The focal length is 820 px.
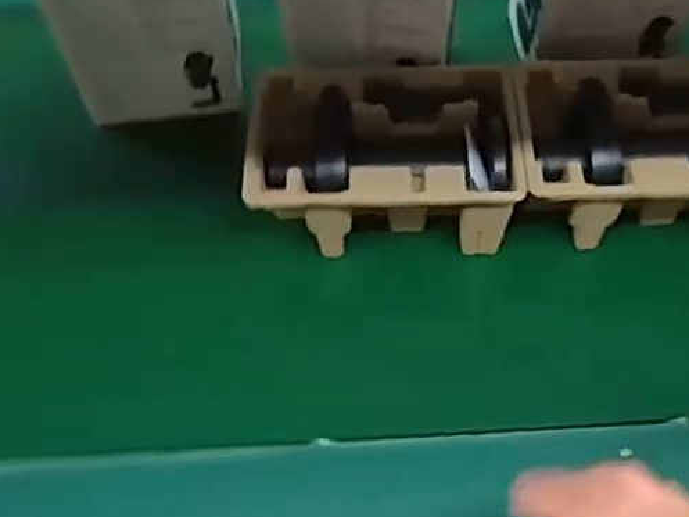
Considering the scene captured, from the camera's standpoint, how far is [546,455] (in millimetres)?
642

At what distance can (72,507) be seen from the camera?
0.682 metres

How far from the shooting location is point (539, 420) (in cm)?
83.6

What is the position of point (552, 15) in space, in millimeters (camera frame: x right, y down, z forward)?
(195, -227, 743)

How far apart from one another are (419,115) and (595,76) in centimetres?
16.0

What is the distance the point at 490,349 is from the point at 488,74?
286mm

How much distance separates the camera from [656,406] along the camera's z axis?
79.2 centimetres

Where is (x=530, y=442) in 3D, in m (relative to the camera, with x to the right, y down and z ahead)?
(0.143, 0.138, 0.644)

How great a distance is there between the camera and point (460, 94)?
712mm

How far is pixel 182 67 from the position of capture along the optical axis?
2.548 ft

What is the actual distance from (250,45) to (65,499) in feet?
1.578

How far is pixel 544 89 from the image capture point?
2.318 ft

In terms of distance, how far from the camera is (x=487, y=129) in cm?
70.6

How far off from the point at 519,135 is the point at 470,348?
25.9cm

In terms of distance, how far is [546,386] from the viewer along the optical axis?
2.711 feet

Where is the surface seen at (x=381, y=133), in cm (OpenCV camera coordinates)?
(3.4, -11.2, 72.2)

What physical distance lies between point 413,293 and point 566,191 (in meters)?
0.229

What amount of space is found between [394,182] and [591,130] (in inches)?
7.28
